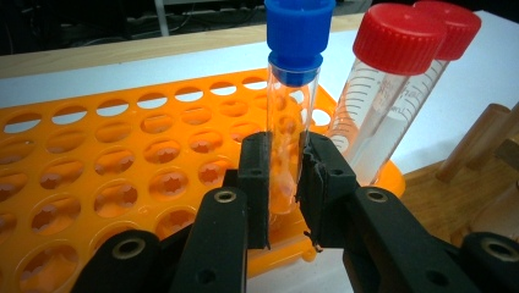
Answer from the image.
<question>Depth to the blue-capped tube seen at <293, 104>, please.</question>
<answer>About 69 mm from the camera.</answer>
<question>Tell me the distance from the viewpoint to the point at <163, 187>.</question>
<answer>123 mm from the camera.</answer>
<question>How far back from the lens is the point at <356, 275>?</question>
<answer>The depth is 69 mm.</answer>
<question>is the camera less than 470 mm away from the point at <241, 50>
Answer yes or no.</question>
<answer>yes</answer>
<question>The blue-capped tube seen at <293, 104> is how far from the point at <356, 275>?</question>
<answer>48 mm or so.</answer>
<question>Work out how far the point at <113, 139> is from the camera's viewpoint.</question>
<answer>It's 143 mm away.</answer>
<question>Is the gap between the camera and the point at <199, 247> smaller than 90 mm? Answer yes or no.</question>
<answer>yes</answer>
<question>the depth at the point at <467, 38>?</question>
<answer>The point at <467, 38> sits about 78 mm away.</answer>
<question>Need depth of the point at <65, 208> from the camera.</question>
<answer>Around 112 mm.</answer>
